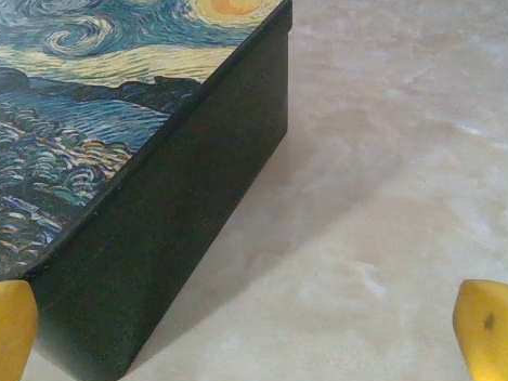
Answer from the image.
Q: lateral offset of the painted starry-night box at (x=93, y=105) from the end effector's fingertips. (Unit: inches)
Left by 2.1 inches.
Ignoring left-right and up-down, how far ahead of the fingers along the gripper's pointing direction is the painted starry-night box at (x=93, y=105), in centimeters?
7.5 centimeters.
